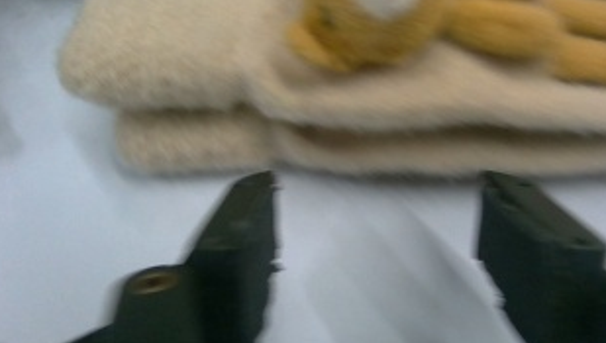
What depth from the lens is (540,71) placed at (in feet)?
0.359

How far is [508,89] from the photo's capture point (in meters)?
0.106

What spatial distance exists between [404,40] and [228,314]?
0.075 m

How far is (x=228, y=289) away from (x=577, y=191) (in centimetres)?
11.5

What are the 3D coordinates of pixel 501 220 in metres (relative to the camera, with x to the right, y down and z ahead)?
(0.037, 0.009, 0.077)

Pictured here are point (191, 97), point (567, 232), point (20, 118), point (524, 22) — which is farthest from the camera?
point (20, 118)

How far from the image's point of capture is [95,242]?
137 mm

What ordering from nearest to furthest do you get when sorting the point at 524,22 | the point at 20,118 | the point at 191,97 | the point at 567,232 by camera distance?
1. the point at 567,232
2. the point at 524,22
3. the point at 191,97
4. the point at 20,118

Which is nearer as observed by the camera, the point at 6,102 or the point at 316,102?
the point at 316,102

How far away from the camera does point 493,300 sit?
111 mm

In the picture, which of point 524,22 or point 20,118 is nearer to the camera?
point 524,22

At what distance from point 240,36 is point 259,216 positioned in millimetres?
63

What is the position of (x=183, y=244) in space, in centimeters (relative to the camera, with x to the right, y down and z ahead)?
(-3.6, 2.2, 13.3)

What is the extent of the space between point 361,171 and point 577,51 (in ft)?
0.224

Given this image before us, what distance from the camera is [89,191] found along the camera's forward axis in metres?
0.148

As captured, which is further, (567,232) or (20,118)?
(20,118)

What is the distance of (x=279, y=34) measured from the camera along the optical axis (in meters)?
0.120

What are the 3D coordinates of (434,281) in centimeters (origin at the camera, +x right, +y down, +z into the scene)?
(3.7, 3.1, 11.6)

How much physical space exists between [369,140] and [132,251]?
0.258ft

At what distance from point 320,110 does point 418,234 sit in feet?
0.155

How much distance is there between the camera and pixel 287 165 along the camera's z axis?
14.4cm

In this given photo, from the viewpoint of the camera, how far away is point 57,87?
6.97 inches

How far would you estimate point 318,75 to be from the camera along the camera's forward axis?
11.4 cm
